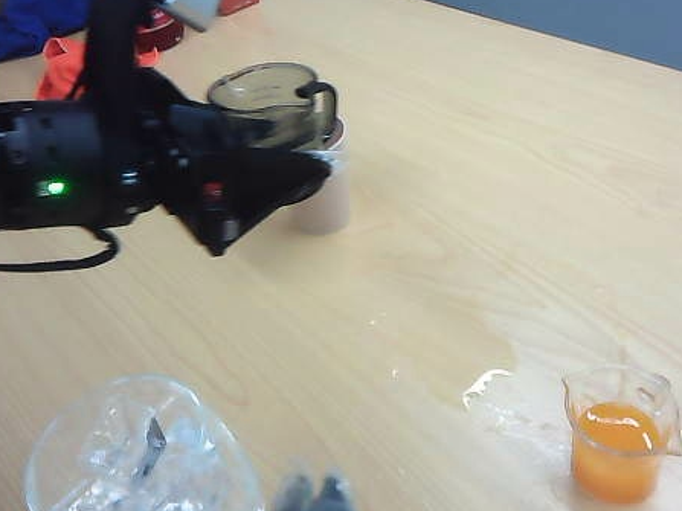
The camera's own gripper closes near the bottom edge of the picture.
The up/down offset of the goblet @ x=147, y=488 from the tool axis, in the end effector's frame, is 0.14 m down.
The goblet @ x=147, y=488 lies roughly 0.20 m from the fingertips.
